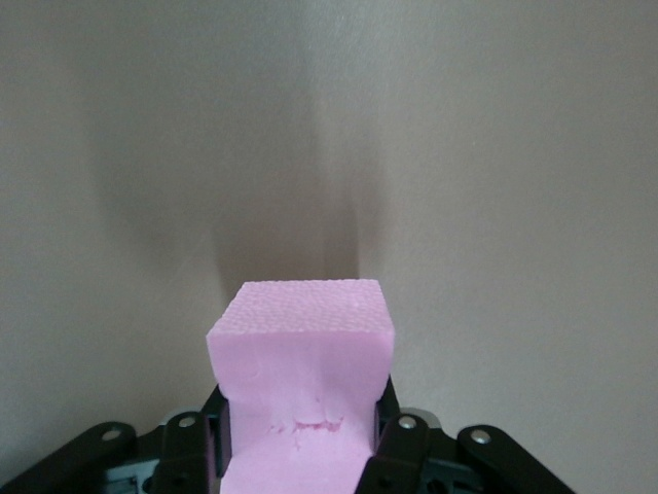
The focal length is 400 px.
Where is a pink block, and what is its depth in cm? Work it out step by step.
Location: (300, 350)
Edges: (219, 386), (385, 386)
Span in pixels = 385 - 219 = 166 px
True span: about 5.2 cm
Depth = focal length * true span / span in pixels = 400 * 5.2 / 166 = 12.5 cm
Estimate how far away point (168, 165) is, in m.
0.20
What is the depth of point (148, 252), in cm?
20.7
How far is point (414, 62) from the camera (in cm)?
19.4
